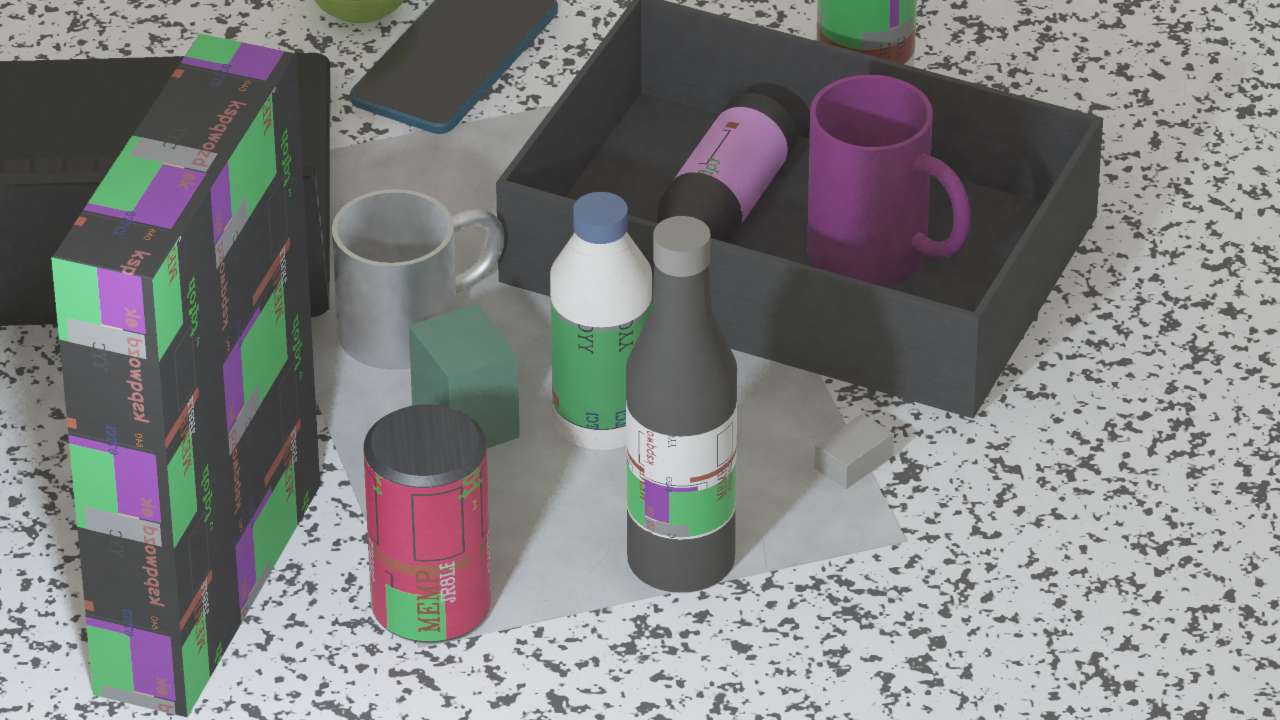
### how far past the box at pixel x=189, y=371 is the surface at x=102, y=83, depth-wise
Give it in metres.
0.52m

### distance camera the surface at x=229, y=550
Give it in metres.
2.95m

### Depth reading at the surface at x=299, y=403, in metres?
3.01m

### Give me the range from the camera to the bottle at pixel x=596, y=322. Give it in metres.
3.04m

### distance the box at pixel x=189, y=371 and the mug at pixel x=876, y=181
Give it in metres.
0.51m

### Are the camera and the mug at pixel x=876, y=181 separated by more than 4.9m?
no

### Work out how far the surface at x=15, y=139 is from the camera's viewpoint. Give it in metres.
3.30m

